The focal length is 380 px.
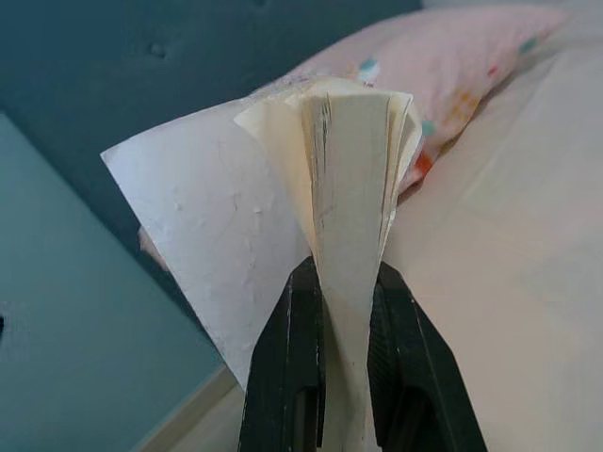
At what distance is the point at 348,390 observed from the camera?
3.17 inches

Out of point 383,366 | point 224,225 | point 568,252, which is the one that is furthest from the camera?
point 568,252

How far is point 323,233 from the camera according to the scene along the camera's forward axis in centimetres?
8.0

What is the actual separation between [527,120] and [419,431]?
0.539 meters

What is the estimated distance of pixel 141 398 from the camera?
82.8 centimetres

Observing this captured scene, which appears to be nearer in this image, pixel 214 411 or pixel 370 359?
pixel 370 359

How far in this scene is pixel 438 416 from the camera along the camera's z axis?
6.2 centimetres

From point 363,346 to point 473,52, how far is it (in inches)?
21.92

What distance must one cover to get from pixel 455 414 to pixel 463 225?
380 millimetres

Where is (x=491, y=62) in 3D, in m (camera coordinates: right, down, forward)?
(0.263, -0.221, 0.529)

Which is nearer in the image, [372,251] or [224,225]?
[372,251]

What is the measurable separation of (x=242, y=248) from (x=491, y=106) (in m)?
0.566

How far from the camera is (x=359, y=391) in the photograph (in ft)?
0.265

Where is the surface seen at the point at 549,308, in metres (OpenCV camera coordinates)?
(0.197, 0.069, 0.302)

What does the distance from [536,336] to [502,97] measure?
40.3 centimetres

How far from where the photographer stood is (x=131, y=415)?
82.5 cm

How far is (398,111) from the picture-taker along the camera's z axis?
0.259 ft

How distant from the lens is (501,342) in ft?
0.983

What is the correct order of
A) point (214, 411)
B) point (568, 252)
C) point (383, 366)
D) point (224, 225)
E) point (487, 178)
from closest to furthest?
point (383, 366), point (224, 225), point (568, 252), point (487, 178), point (214, 411)

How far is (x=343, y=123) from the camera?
80 millimetres

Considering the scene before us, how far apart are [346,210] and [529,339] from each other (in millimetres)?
285

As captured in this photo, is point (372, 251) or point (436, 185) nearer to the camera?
point (372, 251)

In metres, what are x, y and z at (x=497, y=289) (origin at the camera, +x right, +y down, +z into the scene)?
(0.171, 0.060, 0.335)
